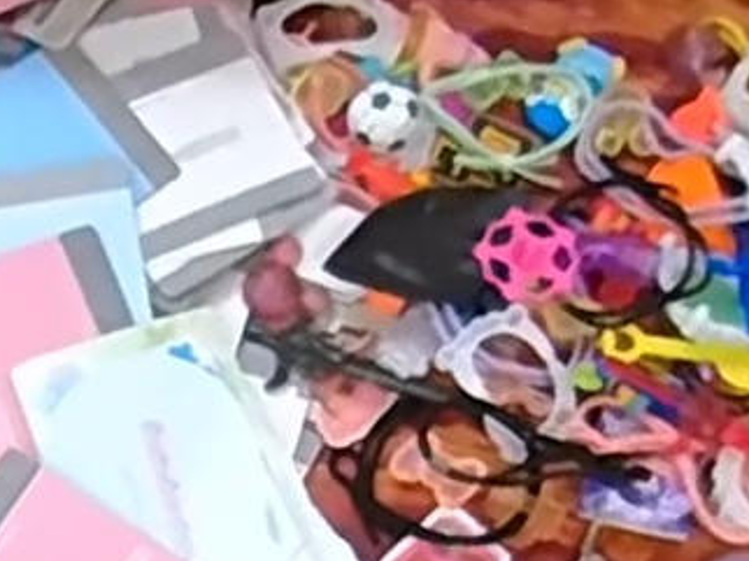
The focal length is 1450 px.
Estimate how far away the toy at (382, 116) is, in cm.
44.3
